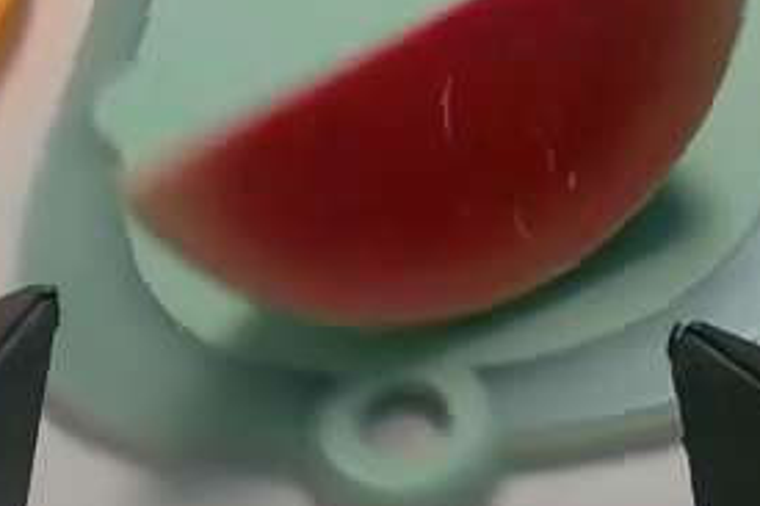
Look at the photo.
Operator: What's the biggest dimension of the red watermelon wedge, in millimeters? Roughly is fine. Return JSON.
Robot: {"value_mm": 112}
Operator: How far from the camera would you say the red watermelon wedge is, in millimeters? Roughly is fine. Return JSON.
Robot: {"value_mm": 209}
